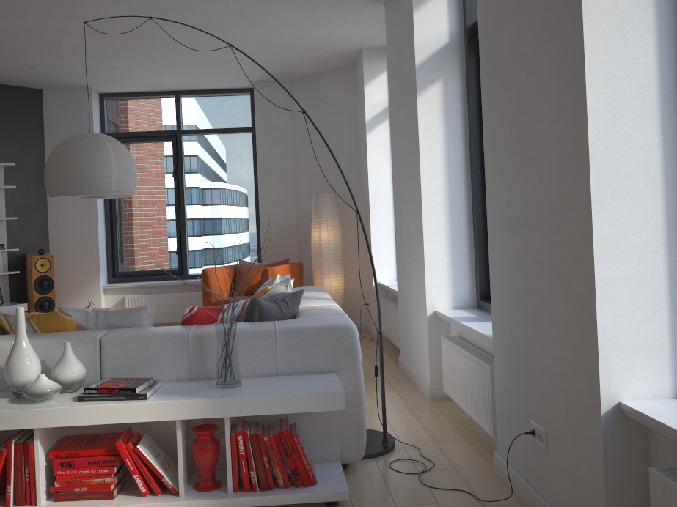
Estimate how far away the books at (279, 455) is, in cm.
287.4
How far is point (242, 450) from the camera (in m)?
2.837
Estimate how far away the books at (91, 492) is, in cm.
286.2
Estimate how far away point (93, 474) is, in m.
2.849
